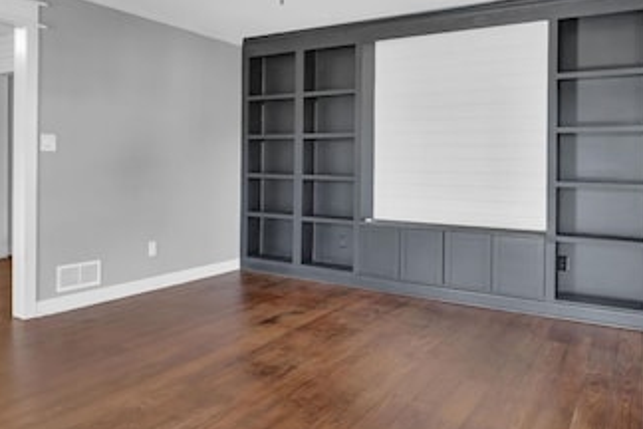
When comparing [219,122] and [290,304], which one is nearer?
[290,304]

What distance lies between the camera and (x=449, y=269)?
202 inches

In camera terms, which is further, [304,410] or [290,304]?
[290,304]

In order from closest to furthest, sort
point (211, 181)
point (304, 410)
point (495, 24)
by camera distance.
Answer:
point (304, 410), point (495, 24), point (211, 181)

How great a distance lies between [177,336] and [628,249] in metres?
3.44

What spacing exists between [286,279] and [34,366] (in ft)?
9.78

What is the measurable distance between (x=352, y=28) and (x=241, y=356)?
3.38m

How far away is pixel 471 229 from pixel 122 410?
334 centimetres

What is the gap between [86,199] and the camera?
4334 millimetres

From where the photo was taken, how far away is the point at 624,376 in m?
3.47

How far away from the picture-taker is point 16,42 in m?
3.80

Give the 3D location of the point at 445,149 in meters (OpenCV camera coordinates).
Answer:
(1.07, -0.60, 5.05)

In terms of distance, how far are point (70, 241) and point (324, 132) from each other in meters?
2.81

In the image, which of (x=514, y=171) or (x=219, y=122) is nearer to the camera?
(x=514, y=171)

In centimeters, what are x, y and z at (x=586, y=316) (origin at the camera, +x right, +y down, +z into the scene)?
(198, 75, 461)

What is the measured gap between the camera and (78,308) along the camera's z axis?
428 cm

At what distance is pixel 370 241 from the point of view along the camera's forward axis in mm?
5455

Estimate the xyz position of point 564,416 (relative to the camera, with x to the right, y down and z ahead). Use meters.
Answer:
(1.12, 0.94, 2.89)

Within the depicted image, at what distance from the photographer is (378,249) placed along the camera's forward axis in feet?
17.8

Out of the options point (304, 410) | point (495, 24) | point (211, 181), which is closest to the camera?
point (304, 410)

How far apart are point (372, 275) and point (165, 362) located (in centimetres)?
259

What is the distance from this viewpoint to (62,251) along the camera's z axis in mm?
4162

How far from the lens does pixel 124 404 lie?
8.84ft
